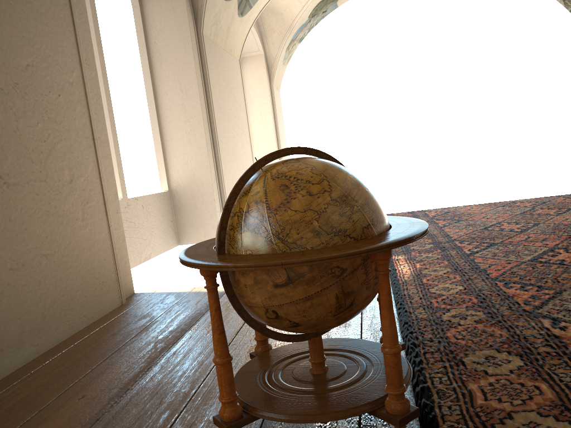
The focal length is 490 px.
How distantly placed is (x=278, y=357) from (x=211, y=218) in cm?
727

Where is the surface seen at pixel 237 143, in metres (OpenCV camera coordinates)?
(-1.14, -1.93, 11.85)

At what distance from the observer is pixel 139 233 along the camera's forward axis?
27.9 ft

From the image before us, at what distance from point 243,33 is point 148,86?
4014mm

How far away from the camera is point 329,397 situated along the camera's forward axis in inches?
92.5

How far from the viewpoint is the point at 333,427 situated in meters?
2.53

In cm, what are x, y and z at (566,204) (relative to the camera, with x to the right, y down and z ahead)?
(494, -34, 870)

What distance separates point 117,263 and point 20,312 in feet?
5.51

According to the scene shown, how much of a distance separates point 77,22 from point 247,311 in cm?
454

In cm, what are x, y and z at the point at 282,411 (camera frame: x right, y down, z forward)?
(-1, 86, 227)

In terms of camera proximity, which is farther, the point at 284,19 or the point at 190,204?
the point at 284,19

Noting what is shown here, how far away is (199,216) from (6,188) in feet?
19.5

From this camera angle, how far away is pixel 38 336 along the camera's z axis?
4.30m

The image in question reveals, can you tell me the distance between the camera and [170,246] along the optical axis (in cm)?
975

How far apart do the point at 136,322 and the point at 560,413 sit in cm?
378

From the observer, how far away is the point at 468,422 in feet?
7.77

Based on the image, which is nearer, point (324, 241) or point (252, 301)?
point (324, 241)

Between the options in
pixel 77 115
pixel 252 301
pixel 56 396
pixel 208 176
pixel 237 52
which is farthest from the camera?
pixel 237 52

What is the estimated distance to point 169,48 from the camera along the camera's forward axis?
31.6 feet

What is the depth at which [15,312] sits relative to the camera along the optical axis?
406cm

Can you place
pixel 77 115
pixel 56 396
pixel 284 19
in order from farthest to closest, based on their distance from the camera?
pixel 284 19
pixel 77 115
pixel 56 396

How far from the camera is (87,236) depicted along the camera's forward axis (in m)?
5.20

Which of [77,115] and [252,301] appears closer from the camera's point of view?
[252,301]
